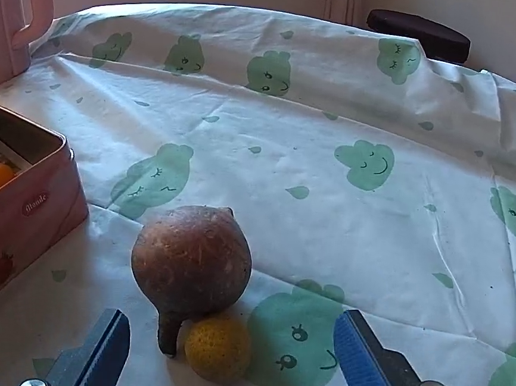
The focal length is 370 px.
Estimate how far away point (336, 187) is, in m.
0.223
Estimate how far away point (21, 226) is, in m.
0.161
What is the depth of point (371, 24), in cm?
165.4
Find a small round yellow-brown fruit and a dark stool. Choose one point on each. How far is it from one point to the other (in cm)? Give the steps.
Small round yellow-brown fruit: pixel (217, 342), depth ≈ 12.5 cm
Dark stool: pixel (445, 44), depth ≈ 145.6 cm
Offset across the image ≈ 143.4 cm
Depth offset = 145.6 − 12.5 = 133.1 cm
Total distance = √(offset across the image² + depth offset²) = √(143.4² + 133.1²) = 195.7 cm
